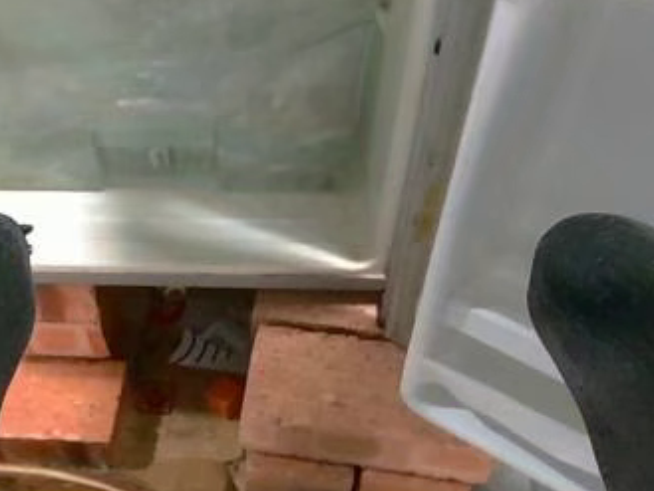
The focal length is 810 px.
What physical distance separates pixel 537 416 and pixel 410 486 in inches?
9.49

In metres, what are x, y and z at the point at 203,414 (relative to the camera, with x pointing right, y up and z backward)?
(-0.129, -0.175, -0.842)

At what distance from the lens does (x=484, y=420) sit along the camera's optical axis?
0.52 m

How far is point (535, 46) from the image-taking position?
336 mm

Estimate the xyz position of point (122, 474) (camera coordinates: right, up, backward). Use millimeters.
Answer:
(-199, -222, -780)

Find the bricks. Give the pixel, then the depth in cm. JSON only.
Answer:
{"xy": [334, 410], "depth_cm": 66.3}

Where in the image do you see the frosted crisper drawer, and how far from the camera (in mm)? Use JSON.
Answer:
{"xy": [144, 80], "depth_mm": 622}

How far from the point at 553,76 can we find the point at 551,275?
26.8 centimetres

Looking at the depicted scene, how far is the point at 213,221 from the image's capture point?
0.70 m

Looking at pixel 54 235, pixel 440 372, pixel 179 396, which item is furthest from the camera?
pixel 179 396

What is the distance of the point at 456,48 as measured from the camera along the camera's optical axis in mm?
397

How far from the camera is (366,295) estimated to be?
2.358 feet

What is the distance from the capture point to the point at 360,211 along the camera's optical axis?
0.71 metres

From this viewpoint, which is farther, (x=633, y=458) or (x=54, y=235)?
(x=54, y=235)

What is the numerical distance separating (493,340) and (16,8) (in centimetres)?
40.0

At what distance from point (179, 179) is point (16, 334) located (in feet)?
2.06

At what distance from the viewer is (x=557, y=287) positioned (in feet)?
0.33

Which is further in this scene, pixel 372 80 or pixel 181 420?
pixel 181 420

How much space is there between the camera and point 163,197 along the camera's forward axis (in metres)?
0.71
